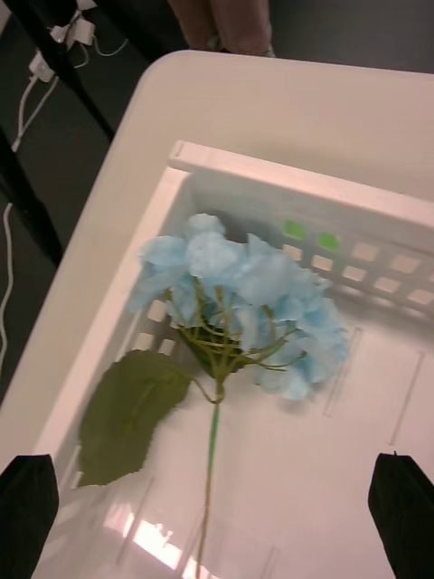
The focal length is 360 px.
Relative to the camera, is the blue flower @ (245, 308) nearer than the spot at pixel (33, 143)? Format: JSON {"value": true}
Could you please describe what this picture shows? An artificial-looking light blue flower with a green stem and leaf lies in a white plastic basket on a pale table, with a gripper's dark fingertips at the lower edges.
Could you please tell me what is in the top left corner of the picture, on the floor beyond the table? White cables and connectors
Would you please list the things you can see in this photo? A blue flower with a green leaf, a white basket, a pale table, white cables, dark metal legs, part of a person's legs and two black gripper tips.
